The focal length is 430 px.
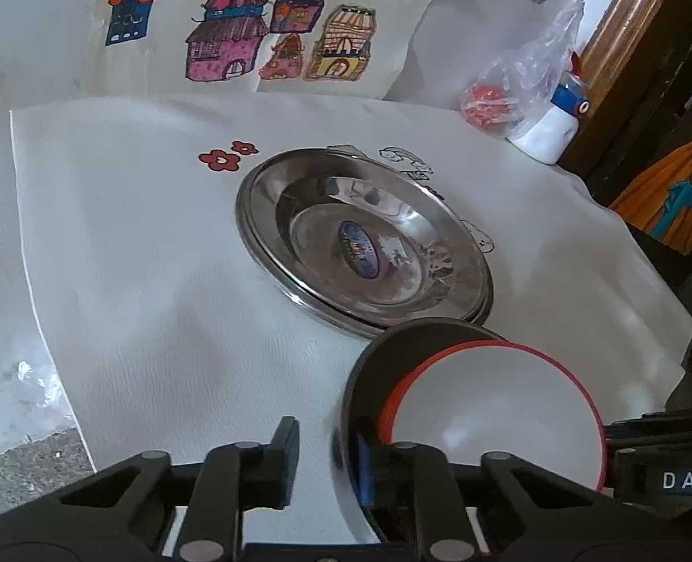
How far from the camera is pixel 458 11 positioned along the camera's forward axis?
48.1 cm

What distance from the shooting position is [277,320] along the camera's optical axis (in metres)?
0.217

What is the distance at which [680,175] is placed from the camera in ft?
2.787

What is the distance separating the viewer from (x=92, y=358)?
16.1cm

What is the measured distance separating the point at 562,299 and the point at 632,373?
0.099m

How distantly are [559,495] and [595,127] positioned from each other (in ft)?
2.626

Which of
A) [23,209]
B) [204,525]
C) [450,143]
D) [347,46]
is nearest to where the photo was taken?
[204,525]

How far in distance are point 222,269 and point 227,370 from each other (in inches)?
2.50

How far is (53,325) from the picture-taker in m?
0.166

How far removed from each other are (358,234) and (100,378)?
183 millimetres

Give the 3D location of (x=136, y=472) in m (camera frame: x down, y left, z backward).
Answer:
(0.041, 0.045, -0.078)

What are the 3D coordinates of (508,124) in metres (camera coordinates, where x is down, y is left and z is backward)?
(-0.239, -0.243, -0.583)

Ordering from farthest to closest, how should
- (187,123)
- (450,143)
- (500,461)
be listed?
1. (450,143)
2. (187,123)
3. (500,461)

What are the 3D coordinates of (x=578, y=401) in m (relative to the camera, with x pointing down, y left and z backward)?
(0.048, -0.097, -0.154)

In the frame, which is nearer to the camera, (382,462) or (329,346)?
(382,462)

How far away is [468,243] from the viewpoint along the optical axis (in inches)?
11.34

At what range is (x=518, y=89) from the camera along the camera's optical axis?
542 mm

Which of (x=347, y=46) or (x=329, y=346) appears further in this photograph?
(x=347, y=46)

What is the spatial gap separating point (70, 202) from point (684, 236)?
4.966ft

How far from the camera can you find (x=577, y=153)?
70.9 centimetres

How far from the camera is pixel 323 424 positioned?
0.187m

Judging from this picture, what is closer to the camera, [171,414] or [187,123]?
[171,414]

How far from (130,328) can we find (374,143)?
12.42 inches
